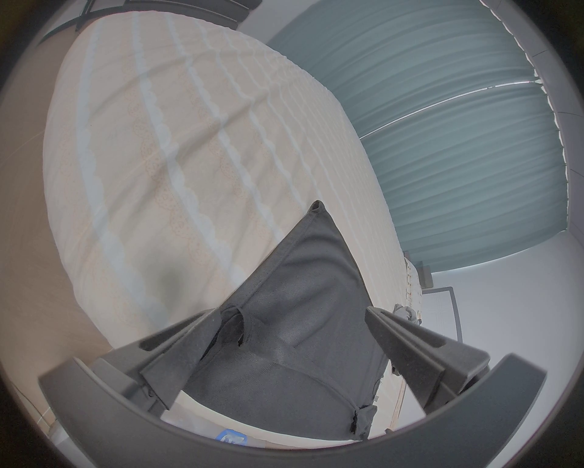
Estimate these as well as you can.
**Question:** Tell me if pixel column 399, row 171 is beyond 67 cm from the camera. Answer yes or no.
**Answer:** Yes.

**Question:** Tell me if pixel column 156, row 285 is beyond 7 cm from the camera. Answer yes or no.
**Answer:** Yes.

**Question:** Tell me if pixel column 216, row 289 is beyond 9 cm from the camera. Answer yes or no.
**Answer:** Yes.

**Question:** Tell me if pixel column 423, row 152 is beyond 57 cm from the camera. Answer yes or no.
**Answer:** Yes.

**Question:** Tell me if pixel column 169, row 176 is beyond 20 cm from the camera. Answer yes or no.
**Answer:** No.

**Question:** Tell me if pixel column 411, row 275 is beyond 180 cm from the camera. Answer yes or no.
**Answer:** No.

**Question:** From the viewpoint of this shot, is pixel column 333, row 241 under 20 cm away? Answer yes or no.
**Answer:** No.

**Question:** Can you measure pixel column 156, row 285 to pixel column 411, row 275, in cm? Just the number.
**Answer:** 163.2

